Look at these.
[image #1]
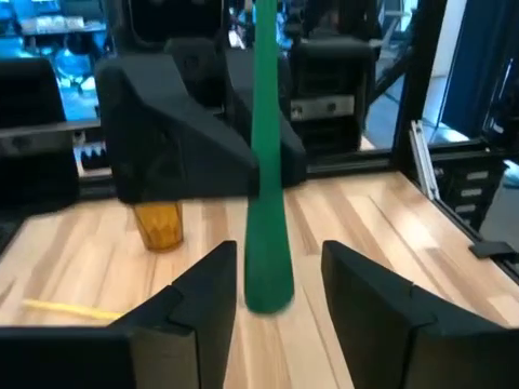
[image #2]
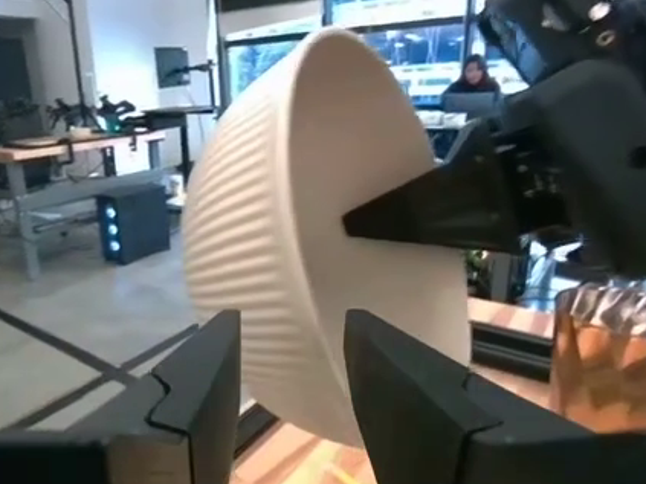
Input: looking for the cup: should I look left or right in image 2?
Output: Right.
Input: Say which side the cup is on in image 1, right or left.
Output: Left.
